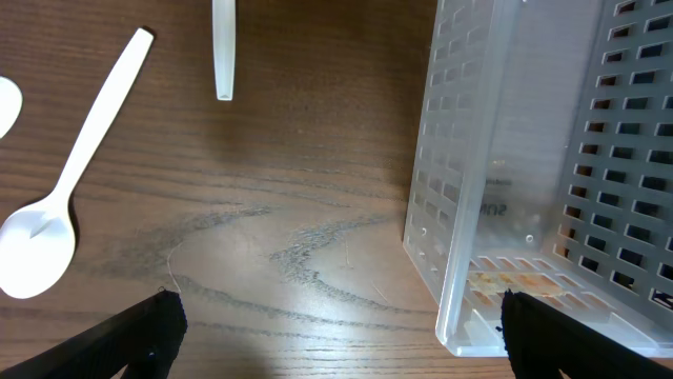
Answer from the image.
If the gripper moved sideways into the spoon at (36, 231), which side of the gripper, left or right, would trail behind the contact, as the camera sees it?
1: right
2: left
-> 1
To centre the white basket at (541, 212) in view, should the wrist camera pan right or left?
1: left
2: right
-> 2
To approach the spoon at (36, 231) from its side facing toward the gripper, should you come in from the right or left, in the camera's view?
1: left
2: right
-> 2
